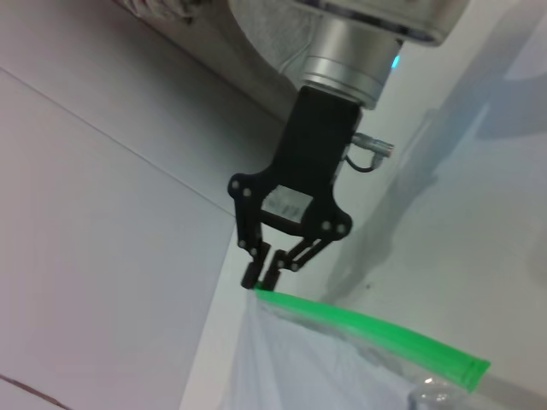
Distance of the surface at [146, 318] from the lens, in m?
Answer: 0.615 m
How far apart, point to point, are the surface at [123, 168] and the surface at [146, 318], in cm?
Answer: 23.8 cm
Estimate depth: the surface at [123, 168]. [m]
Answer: 0.749 m
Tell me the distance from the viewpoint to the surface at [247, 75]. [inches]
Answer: 43.5 in
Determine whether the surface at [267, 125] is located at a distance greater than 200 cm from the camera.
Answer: Nope
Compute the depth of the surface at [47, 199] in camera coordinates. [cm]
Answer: 63.5 cm
